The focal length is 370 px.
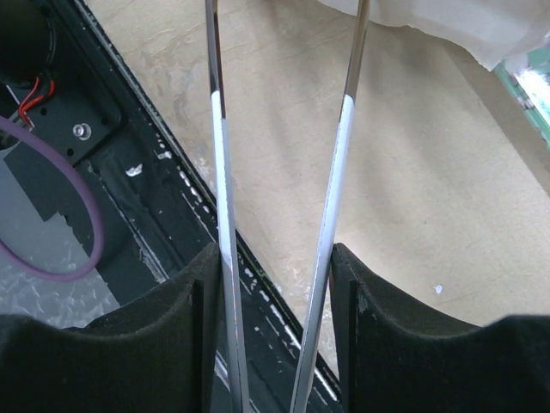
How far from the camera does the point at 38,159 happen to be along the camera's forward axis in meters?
0.308

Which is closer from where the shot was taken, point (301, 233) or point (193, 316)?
point (193, 316)

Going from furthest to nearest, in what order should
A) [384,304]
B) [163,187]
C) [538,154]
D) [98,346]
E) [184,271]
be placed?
1. [163,187]
2. [538,154]
3. [184,271]
4. [384,304]
5. [98,346]

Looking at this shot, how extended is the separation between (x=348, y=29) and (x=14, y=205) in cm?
30.4

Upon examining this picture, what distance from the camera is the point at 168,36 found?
281 mm

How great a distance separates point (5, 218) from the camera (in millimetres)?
321

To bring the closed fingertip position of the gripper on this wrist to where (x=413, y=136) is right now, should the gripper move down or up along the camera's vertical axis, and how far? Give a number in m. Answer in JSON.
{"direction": "up", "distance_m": 0.064}

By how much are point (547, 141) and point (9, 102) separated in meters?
0.397

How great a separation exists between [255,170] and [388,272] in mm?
119

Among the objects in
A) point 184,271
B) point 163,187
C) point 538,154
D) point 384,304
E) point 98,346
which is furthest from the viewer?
point 163,187

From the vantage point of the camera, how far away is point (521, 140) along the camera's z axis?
0.229m

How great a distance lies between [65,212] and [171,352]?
277 mm

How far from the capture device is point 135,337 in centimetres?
5.7

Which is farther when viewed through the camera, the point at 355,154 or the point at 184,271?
the point at 355,154

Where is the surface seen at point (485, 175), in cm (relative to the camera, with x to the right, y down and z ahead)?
(13.6, -2.0, 23.6)

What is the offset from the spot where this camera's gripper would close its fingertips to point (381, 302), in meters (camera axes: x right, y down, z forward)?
(0.024, 0.005, -0.063)

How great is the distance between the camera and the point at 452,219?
0.797 ft

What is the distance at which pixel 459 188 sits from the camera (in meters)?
0.240

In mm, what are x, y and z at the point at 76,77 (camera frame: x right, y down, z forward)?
(-153, -100, 289)

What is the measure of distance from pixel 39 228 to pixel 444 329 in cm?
33.7

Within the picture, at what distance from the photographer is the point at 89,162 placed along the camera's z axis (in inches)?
11.74

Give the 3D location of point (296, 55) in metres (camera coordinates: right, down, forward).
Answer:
(0.015, -0.105, 0.259)

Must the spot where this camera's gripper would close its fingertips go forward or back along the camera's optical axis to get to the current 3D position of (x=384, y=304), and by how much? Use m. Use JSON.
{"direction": "back", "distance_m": 0.064}

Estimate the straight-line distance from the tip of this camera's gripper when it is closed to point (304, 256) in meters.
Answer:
0.123

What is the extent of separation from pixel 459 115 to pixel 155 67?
0.723 feet

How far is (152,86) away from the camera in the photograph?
0.287m

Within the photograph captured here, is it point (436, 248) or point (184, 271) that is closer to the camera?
point (184, 271)
